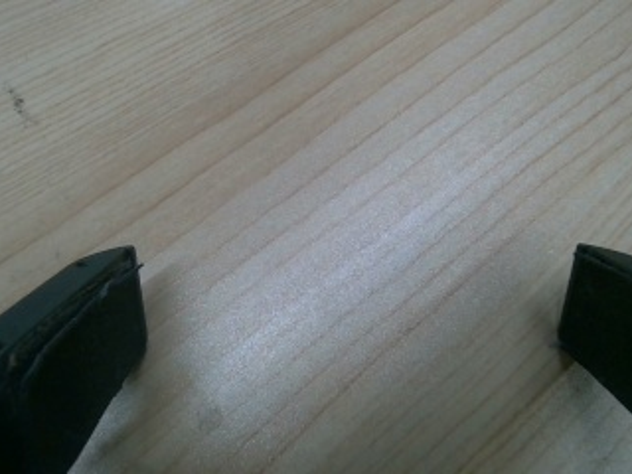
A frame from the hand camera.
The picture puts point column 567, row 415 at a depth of ninety-three millimetres.
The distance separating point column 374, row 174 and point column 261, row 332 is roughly fifty millimetres.
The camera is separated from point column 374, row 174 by one hundred thirteen millimetres.
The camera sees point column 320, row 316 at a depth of one hundred millimetres.
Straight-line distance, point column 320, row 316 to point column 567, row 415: fifty-seven millimetres.
